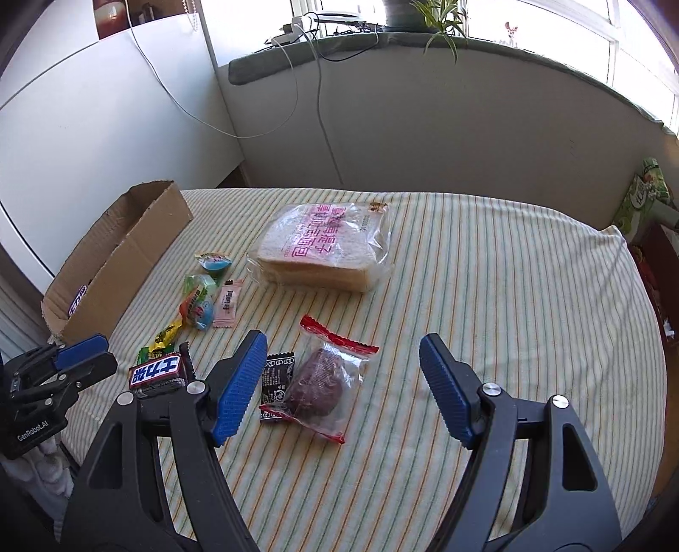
**Question:** Okay, the cardboard box versus the striped cloth at (536, 297): which one's closer to the camera?
**Answer:** It's the striped cloth.

**Question:** What does the pale pastry pack measure across? I need it in m.
**Answer:** Somewhere near 0.112 m.

**Question:** Say the depth of the pale pastry pack. I need it in m.
**Answer:** 0.195 m or so.

